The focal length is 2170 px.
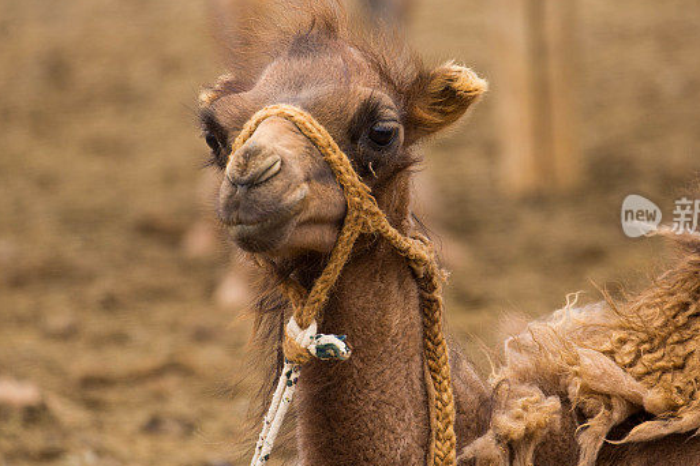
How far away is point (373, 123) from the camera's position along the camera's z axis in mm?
4725

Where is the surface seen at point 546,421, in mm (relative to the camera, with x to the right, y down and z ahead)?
(440, 423, 4850)

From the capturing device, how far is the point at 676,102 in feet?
58.9

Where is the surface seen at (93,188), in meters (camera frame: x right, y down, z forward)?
(-1.89, -0.33, 15.99)

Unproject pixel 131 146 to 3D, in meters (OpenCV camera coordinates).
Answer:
(-1.76, -0.70, 17.46)

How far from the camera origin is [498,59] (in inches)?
635

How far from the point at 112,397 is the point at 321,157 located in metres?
5.39

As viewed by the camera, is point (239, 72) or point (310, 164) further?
point (239, 72)

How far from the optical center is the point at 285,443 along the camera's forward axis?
18.1 ft

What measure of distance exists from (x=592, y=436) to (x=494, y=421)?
226mm

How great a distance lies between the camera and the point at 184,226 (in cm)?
1473

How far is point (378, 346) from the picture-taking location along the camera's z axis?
4.74 meters

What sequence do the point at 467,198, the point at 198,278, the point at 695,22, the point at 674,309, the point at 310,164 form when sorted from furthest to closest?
the point at 695,22 > the point at 467,198 > the point at 198,278 > the point at 674,309 > the point at 310,164

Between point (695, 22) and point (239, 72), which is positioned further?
point (695, 22)

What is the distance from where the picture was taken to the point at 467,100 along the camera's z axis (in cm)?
505

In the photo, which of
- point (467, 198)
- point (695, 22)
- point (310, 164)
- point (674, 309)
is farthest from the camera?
point (695, 22)

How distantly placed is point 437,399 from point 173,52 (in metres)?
16.1

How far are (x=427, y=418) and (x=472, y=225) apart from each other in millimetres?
10038

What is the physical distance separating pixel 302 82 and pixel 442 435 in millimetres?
837

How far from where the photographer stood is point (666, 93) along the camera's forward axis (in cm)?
1835

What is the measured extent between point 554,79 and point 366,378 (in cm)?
1128

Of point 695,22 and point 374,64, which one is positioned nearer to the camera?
point 374,64

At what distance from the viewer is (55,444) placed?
335 inches
